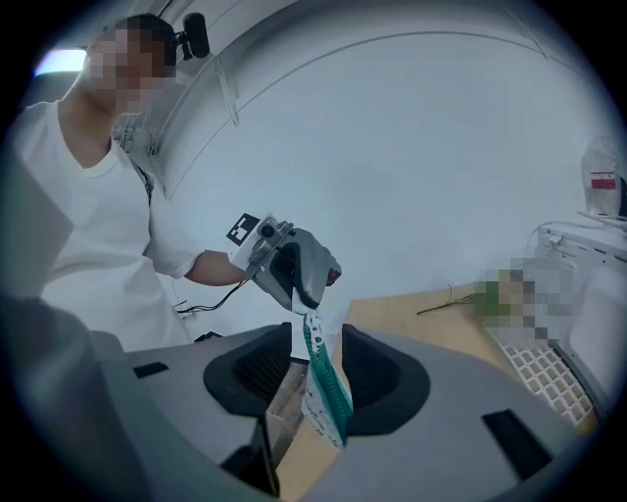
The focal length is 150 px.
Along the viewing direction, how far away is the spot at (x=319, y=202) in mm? 746mm
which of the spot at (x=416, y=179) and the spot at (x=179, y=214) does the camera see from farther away The spot at (x=179, y=214)
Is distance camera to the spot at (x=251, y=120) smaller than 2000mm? Yes
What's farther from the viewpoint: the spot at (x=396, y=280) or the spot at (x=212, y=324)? The spot at (x=212, y=324)
